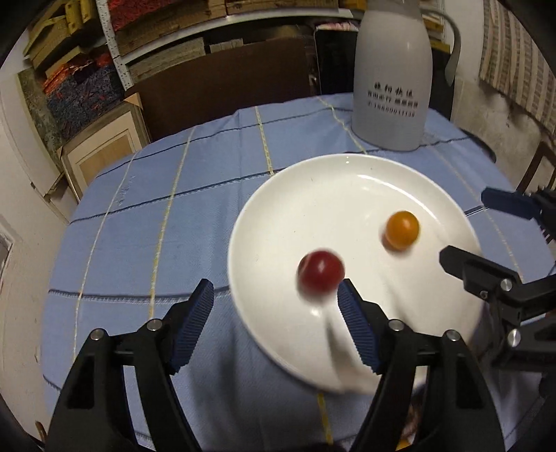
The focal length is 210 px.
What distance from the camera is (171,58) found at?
68.1 centimetres

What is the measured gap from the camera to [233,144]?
36.4 centimetres

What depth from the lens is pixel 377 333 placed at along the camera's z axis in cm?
7.0

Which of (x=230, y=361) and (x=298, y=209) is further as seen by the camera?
(x=298, y=209)

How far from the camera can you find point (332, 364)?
0.13 meters

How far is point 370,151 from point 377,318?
304 millimetres

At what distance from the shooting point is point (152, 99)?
29.92 inches

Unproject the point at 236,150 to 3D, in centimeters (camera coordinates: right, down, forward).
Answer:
(-6.8, -13.6, 35.2)

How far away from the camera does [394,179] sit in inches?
9.23

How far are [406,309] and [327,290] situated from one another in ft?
0.27

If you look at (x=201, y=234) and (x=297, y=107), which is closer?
(x=201, y=234)

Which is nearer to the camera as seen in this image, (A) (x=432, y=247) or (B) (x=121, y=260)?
(A) (x=432, y=247)

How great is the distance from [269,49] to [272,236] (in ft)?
3.17

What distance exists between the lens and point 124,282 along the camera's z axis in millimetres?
218

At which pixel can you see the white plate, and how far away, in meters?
(348,167), 0.250 meters

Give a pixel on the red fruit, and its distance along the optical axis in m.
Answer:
(320, 273), 0.152 m

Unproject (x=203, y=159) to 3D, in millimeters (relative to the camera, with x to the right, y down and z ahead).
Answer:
(-127, -123, 351)

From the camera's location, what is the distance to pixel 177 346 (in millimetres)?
65

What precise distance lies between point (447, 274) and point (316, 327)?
14.7 cm
